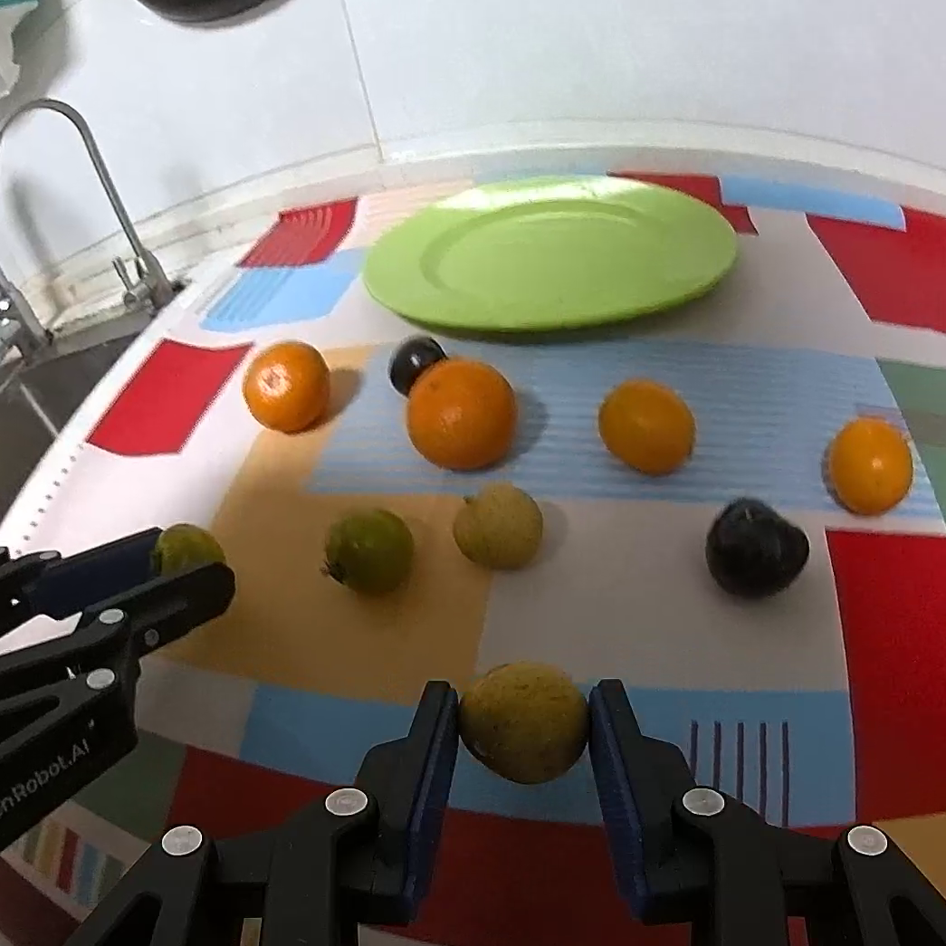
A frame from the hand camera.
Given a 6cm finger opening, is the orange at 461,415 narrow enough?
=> Yep
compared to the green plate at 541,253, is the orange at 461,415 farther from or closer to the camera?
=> Closer
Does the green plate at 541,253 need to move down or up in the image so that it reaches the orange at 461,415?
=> Down
